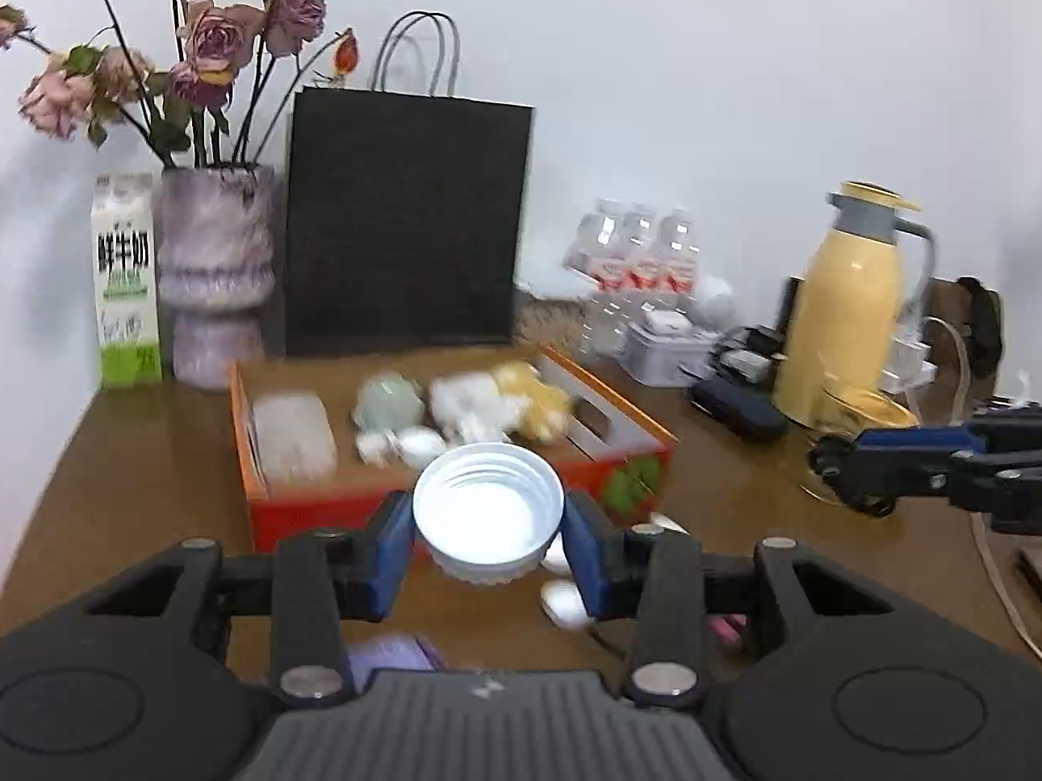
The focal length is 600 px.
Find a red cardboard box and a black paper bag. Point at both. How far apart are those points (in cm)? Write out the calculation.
Red cardboard box: at (302, 510), depth ≈ 33.8 cm
Black paper bag: at (408, 221), depth ≈ 61.3 cm
Gap in the image plane ≈ 23.4 cm
Depth gap = 61.3 - 33.8 = 27.5 cm
Total distance = sqrt(gap in the image plane^2 + depth gap^2) = sqrt(23.4^2 + 27.5^2) = 36.1 cm
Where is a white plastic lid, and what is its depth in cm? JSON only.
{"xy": [487, 518], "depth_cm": 14.0}
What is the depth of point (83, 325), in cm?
63.0
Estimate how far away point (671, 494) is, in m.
0.51
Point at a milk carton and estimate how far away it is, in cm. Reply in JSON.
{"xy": [127, 284], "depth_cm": 55.0}
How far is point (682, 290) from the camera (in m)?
0.82
